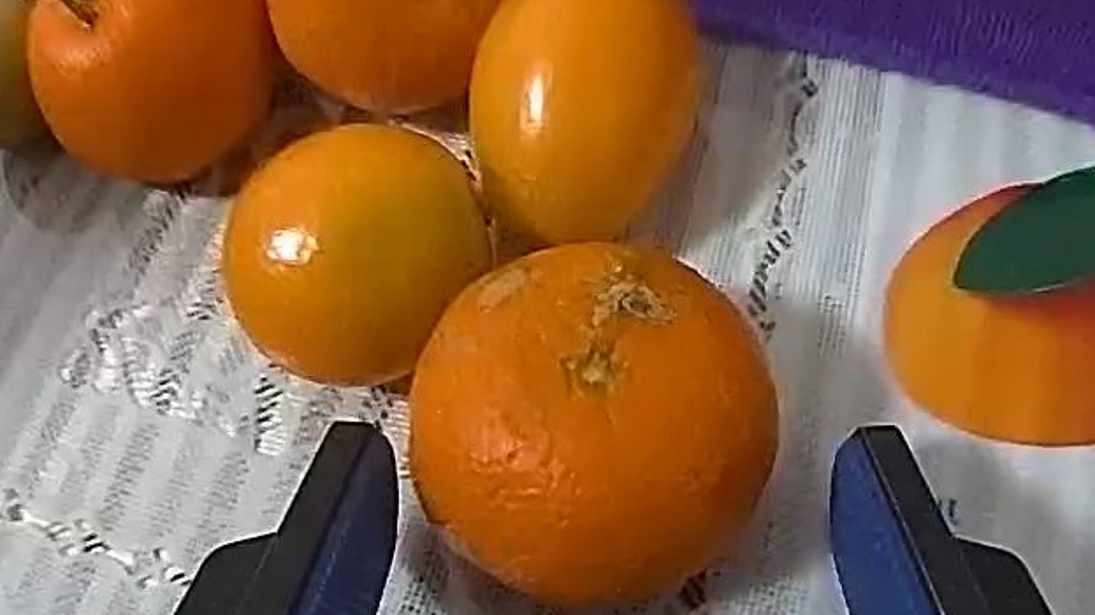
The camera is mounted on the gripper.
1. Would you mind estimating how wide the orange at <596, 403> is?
Around 3.8 cm
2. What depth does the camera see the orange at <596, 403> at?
Around 10.5 cm
